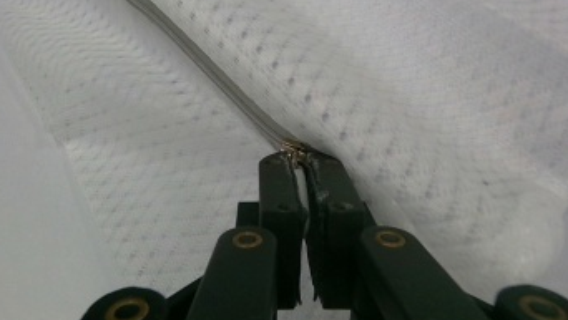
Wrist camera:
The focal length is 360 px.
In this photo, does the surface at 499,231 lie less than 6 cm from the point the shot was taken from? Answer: no
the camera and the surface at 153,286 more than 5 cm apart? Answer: yes
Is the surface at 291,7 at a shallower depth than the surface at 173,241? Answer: no
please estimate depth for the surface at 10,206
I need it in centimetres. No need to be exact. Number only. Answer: 15
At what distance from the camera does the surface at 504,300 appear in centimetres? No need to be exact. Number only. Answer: 6
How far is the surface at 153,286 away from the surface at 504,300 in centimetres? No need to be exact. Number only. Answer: 10
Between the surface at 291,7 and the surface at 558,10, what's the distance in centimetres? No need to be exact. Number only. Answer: 10
